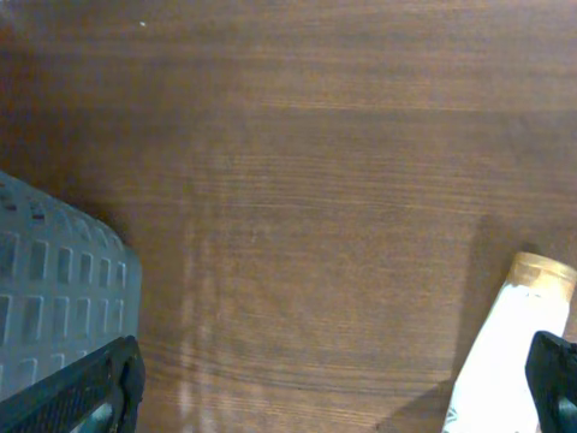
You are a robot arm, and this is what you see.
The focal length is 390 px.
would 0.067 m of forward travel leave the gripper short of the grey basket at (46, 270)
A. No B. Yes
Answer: B. Yes
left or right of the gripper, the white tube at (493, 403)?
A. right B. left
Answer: A. right
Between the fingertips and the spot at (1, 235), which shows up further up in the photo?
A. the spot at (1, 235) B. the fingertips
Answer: A. the spot at (1, 235)
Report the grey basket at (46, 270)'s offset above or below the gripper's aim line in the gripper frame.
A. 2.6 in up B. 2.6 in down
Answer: B. 2.6 in down
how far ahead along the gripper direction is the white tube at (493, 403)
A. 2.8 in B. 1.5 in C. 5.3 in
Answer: C. 5.3 in
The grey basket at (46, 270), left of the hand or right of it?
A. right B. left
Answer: B. left
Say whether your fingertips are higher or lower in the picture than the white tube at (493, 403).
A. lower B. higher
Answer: B. higher
